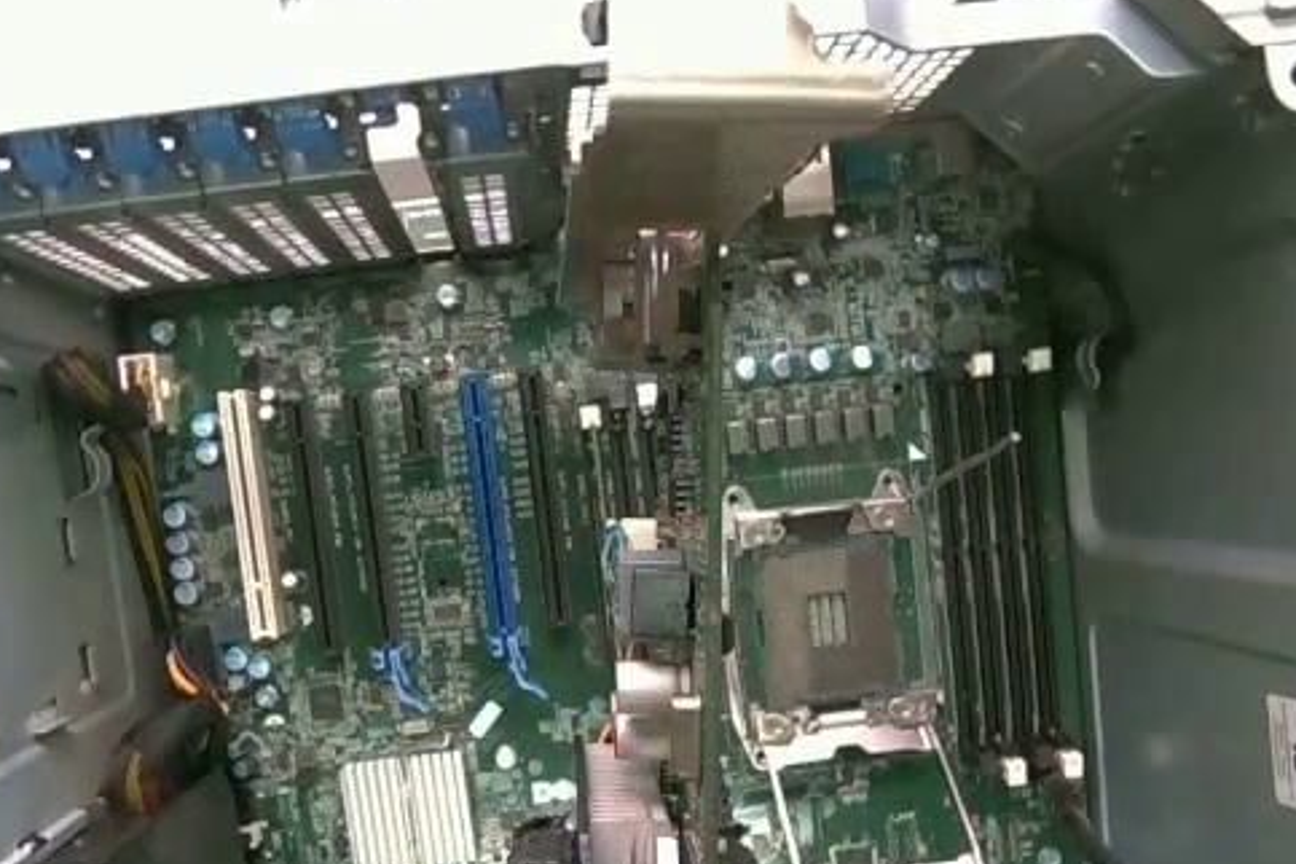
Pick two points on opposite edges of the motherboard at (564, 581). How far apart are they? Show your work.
Physical size: about 31.7 cm
Endpoints: (179, 609), (1063, 547)
Size in pixels = sqrt((1063 - 179)^2 + (609 - 547)^2) = 886 px
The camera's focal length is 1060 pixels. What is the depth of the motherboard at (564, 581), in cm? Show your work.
Depth = focal length * physical size / size in pixels = 1060 * 31.7 / 886 = 37.9 cm
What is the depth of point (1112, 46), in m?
0.241
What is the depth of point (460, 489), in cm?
37.3
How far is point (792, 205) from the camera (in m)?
0.342
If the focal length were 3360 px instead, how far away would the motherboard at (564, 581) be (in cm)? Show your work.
Depth = focal length * physical size / size in pixels = 3360 * 31.7 / 886 = 120.2 cm
